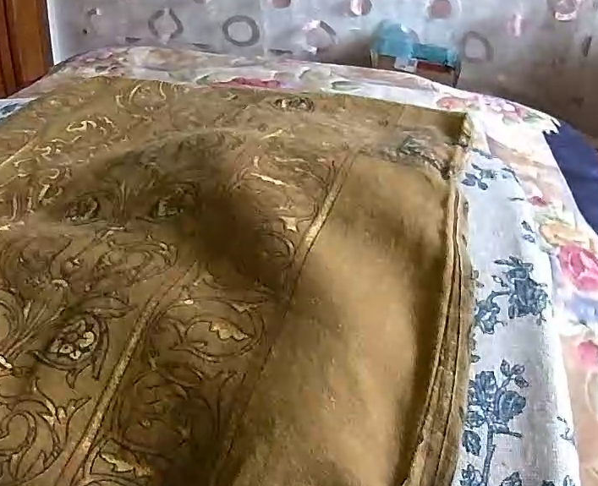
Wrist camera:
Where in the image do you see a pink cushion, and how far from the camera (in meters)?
I don't see the pink cushion anywhere in the frame.
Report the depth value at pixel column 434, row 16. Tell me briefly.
Maybe 1.84 meters.
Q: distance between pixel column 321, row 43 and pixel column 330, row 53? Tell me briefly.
approx 0.05 meters
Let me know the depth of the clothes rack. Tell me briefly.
I'd need a view that shows the clothes rack, and this one doesn't.
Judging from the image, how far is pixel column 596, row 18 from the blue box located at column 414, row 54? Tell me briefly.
The distance is about 0.76 meters.
